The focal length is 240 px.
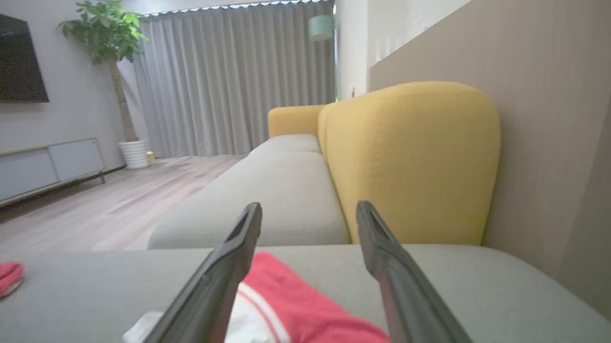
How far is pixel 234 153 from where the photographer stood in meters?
3.88

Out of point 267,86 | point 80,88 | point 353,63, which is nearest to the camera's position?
point 353,63

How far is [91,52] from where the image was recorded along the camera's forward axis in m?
2.67

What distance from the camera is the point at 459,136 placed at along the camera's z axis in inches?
18.67

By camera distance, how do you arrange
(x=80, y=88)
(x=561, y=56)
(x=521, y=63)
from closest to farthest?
(x=561, y=56)
(x=521, y=63)
(x=80, y=88)

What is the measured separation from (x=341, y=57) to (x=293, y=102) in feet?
3.37

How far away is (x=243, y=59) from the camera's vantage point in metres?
3.45

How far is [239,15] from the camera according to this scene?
3.28 m

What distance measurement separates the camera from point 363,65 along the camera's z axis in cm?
178.6

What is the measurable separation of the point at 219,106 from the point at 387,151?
370.9 cm

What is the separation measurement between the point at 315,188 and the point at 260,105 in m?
3.16

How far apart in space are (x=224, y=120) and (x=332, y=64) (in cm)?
187.0

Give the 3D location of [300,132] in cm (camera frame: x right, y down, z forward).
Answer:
(-7.1, -70.7, 283.6)

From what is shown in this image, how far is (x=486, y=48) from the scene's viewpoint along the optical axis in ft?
1.82

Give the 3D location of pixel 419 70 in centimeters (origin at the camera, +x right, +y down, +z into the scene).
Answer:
(44.7, -47.3, 91.0)

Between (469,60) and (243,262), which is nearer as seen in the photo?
(243,262)

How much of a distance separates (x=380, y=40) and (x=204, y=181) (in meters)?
1.97

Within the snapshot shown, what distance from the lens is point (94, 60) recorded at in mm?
2710

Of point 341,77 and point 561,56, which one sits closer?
point 561,56

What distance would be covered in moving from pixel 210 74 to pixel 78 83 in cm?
159.8

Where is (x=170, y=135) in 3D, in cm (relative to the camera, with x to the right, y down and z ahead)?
(-220.7, -90.1, 380.1)

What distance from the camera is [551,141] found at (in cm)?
40.6

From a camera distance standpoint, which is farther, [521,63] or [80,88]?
[80,88]
